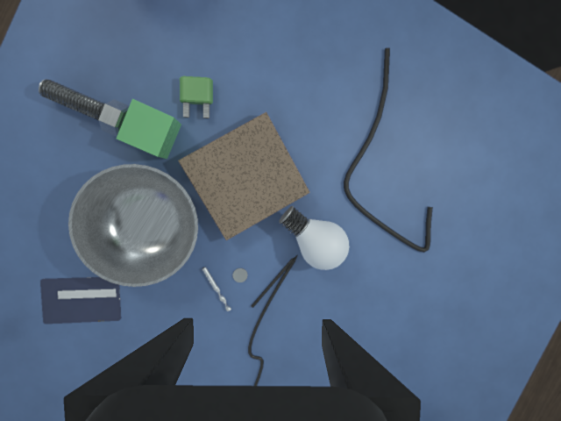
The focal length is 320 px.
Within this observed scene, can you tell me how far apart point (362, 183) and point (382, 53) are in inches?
6.23

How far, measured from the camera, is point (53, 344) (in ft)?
1.247

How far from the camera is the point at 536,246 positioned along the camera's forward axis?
44.4cm

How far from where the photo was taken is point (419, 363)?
44.1 cm

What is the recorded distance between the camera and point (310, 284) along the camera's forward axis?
0.411 meters

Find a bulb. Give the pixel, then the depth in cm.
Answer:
[317, 239], 35.3 cm

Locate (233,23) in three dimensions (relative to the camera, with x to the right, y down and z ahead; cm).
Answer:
(-5.3, -21.3, 36.9)

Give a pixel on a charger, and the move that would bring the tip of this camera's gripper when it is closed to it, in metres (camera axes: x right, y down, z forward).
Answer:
(195, 93), offset (-0.082, -0.188, 0.200)

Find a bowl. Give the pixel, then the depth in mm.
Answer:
(133,224), 374 mm

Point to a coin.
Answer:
[240, 274]

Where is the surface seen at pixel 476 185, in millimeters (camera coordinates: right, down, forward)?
(257, -33, 425)

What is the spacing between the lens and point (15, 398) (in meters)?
0.381

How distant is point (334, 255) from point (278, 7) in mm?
290

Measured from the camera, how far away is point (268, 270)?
402 mm

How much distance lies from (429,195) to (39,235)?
1.548 feet

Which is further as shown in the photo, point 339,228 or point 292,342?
point 292,342

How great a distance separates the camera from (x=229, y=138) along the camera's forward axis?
35.7cm

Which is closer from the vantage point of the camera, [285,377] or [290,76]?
[290,76]

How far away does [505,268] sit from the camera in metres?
0.442

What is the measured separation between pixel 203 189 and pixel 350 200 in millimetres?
177

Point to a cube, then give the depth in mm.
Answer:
[149, 129], 328 mm

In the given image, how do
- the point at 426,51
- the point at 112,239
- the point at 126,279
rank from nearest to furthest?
the point at 126,279 < the point at 112,239 < the point at 426,51

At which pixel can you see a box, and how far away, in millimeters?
[244,175], 363 millimeters
